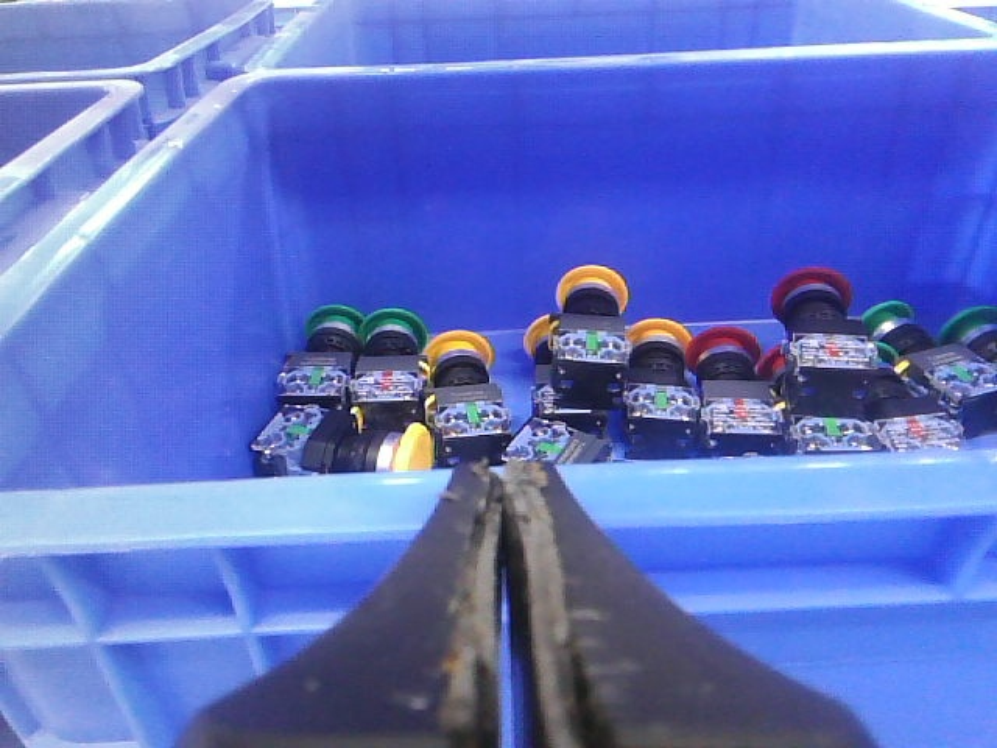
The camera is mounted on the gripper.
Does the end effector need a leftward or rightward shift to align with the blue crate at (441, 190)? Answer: Left.
